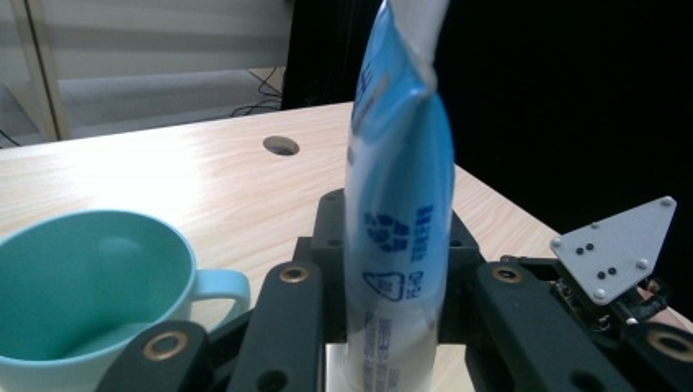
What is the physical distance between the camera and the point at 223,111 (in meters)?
1.84

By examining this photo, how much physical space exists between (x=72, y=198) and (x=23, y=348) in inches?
7.03

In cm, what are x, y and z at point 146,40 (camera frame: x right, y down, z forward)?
(-77.0, -60.0, 134.9)

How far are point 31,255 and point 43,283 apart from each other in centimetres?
1.8

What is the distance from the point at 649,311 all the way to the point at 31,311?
369 mm

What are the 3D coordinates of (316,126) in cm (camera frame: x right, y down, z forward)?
(-4.9, -11.0, 56.3)

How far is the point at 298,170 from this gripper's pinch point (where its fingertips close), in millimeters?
349

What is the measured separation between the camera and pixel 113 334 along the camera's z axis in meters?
0.23

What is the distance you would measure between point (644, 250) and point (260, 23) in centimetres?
179.4

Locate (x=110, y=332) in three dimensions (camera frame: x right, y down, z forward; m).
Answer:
(-0.158, 0.091, 0.234)

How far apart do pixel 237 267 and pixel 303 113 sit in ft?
1.11

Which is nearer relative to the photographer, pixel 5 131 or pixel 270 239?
pixel 270 239

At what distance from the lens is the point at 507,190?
1.15 metres

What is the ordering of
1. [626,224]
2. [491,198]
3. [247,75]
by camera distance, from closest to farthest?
1. [626,224]
2. [491,198]
3. [247,75]

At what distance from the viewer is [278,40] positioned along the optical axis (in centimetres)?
181.5

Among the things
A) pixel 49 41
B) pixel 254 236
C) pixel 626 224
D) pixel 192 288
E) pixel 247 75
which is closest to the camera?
pixel 192 288

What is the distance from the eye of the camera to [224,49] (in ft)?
5.33

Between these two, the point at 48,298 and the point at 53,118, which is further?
the point at 53,118

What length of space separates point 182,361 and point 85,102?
75.67 inches

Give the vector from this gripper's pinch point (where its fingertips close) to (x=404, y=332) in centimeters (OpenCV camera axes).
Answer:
(0.2, 1.9, -4.5)

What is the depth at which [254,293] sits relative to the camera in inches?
11.59

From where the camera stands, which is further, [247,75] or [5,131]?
[247,75]

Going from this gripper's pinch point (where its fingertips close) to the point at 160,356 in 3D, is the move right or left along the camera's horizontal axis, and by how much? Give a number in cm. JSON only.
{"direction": "left", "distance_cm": 3.9}

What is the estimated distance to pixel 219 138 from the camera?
1.508ft

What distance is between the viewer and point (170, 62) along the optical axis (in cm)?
147.2

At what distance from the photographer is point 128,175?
1.181 feet

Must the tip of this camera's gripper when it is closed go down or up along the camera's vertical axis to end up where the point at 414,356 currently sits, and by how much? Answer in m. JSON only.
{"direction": "down", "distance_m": 0.026}
